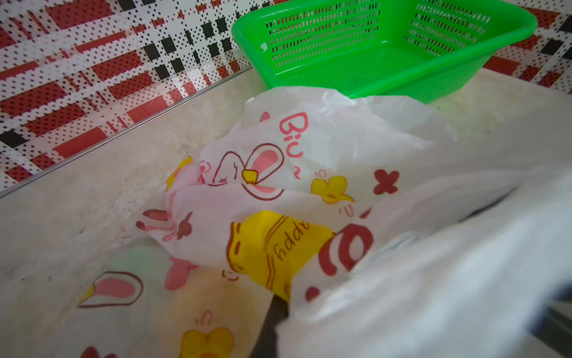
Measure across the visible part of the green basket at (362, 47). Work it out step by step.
Physical size ≈ 30.3 cm
Opposite edges: (244, 51), (495, 51)
Apparent size = 495 − 244 = 251 px
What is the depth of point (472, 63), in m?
0.262
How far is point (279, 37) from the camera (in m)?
0.361
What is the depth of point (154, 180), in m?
0.273
